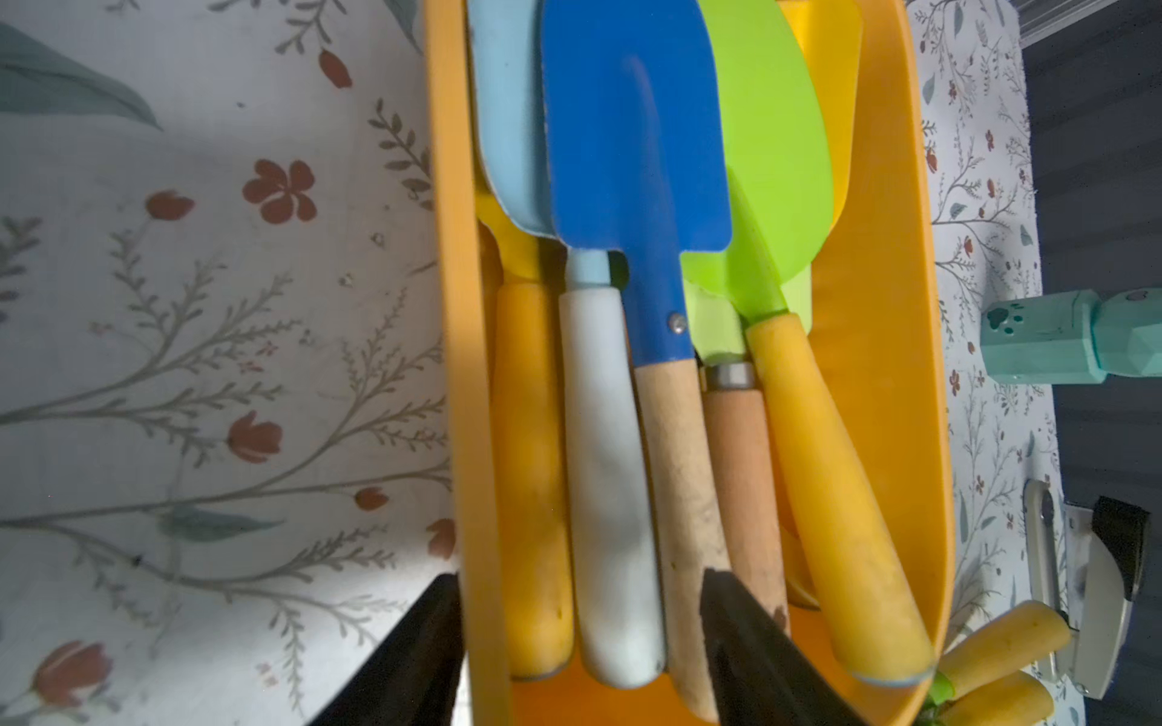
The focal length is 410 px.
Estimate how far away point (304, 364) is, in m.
0.11
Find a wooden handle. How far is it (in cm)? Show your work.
Position in the image: (692, 542)
Edges: (659, 544), (723, 537)
Size in pixels = sqrt((723 - 659)^2 + (544 - 537)^2) = 64 px
True size ≈ 1.7 cm
Distance = focal length * true size / size in pixels = 410 * 1.7 / 64 = 10.9 cm
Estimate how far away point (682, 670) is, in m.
0.11
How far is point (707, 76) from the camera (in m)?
0.12
